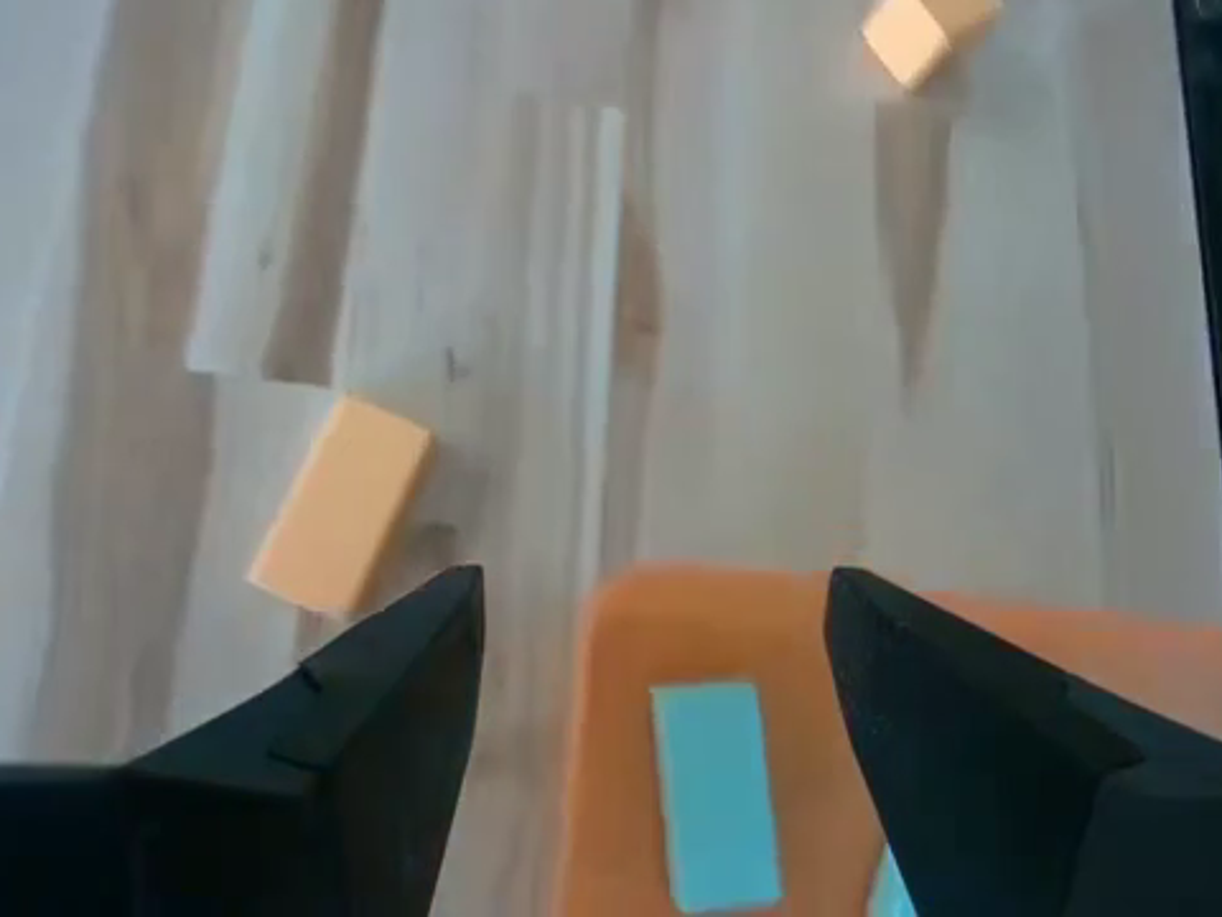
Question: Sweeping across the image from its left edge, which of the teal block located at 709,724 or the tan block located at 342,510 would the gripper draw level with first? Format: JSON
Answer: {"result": "the tan block"}

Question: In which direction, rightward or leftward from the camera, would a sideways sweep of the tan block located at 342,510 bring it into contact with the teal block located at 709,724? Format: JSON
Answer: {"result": "rightward"}

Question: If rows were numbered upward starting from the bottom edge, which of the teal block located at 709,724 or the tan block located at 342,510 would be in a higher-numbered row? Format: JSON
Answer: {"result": "the tan block"}

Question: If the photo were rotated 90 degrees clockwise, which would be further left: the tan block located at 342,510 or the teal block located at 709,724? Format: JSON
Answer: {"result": "the teal block"}

